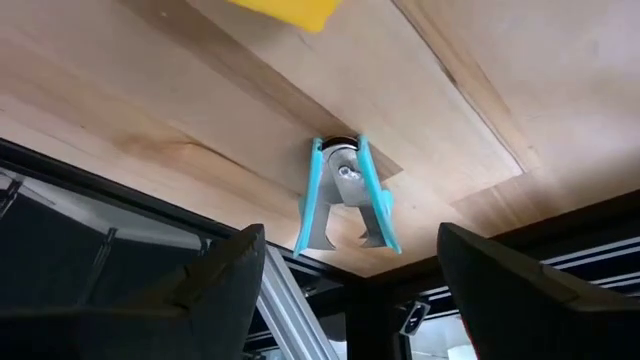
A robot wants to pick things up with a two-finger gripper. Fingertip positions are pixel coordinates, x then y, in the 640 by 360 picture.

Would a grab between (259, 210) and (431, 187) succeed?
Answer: Yes

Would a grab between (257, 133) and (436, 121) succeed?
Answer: No

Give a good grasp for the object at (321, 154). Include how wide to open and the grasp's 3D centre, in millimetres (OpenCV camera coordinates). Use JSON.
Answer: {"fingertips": [[271, 209], [411, 178]], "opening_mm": 62, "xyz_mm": [5, 6, 135]}

